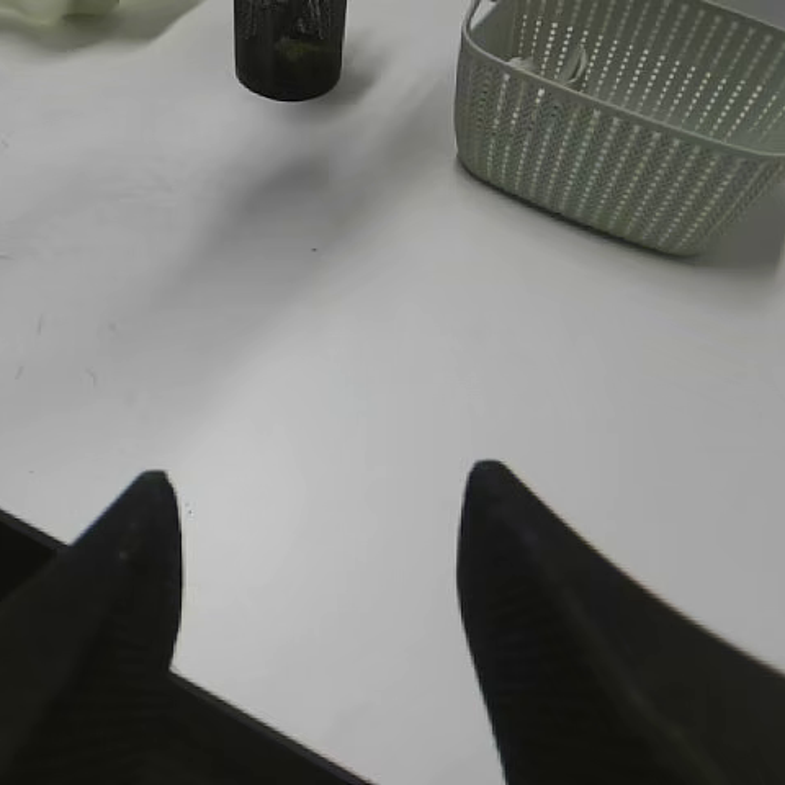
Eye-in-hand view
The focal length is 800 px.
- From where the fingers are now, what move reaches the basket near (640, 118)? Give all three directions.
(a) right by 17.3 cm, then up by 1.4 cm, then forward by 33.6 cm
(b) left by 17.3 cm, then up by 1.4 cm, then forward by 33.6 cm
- a
